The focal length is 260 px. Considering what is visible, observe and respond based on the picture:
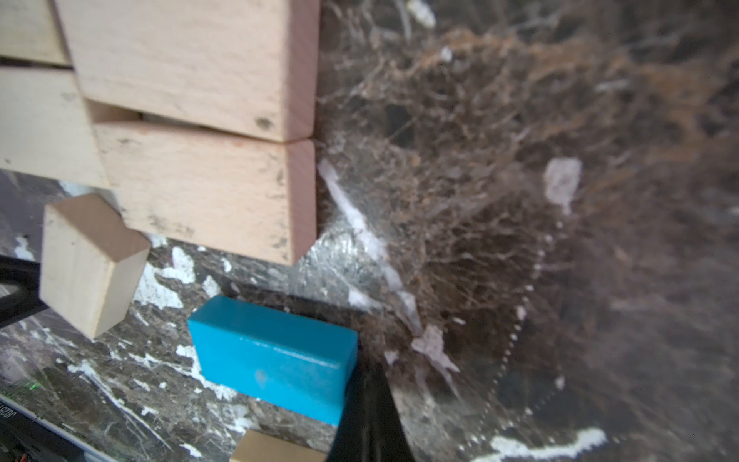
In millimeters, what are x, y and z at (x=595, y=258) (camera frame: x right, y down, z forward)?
(55, 6, 63)

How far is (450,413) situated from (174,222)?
0.110m

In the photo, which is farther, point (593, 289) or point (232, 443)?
point (232, 443)

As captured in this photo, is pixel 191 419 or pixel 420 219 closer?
pixel 420 219

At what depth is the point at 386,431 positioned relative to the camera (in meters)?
0.064

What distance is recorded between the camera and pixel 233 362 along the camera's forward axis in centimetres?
9.2

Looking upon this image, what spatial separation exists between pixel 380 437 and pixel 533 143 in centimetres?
7.3

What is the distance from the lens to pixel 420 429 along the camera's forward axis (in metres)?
0.103

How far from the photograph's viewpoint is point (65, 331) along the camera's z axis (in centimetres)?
15.8

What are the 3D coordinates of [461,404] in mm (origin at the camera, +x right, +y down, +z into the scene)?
(34, 57, 92)

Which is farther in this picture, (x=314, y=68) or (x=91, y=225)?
(x=91, y=225)

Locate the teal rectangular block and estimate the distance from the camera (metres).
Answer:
(271, 356), 0.084 metres

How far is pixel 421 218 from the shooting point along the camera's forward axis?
7.1 centimetres

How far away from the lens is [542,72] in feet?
0.171

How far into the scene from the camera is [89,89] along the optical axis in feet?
0.217

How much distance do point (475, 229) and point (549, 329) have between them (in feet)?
0.115

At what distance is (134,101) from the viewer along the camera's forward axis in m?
0.064

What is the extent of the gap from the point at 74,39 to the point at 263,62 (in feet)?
0.171
